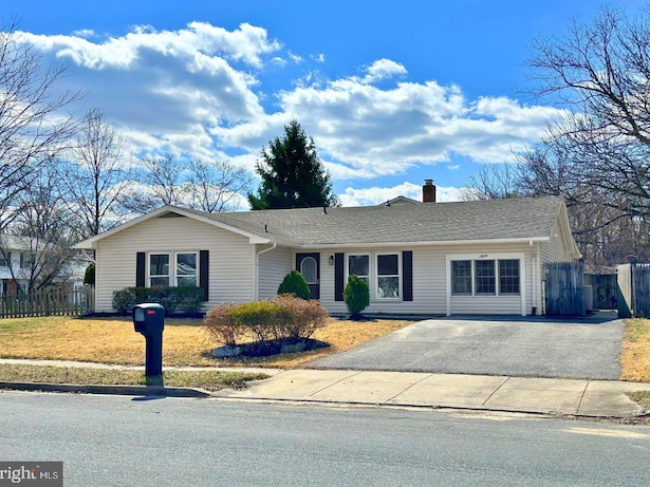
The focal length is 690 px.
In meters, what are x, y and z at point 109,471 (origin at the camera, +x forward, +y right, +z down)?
(6.16, -1.93, 2.05)

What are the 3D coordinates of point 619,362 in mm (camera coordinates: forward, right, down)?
(13569, 5811, 2354)

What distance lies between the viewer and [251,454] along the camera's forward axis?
6888 mm

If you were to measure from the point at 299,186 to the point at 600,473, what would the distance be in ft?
143

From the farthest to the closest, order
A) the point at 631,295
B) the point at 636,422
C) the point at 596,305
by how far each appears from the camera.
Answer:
1. the point at 596,305
2. the point at 631,295
3. the point at 636,422

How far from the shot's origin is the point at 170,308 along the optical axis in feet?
79.2

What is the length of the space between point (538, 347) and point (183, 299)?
42.3 feet

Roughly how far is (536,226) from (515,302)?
2.67 metres

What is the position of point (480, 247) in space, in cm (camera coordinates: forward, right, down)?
(2380, 537, 15)

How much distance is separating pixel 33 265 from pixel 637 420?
118 ft

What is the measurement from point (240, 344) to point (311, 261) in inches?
421

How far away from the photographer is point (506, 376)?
41.4 feet

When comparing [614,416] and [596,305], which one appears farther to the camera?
[596,305]

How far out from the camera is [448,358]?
1450 cm

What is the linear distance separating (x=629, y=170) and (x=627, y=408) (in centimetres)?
882

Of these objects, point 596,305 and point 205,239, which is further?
point 596,305

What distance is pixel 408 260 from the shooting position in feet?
81.0

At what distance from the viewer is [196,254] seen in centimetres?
2481

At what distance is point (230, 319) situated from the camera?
15570mm

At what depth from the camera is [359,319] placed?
72.7ft

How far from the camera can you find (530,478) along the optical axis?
6.09 m

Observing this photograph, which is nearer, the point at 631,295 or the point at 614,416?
the point at 614,416

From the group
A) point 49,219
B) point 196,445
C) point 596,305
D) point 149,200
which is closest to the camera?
point 196,445
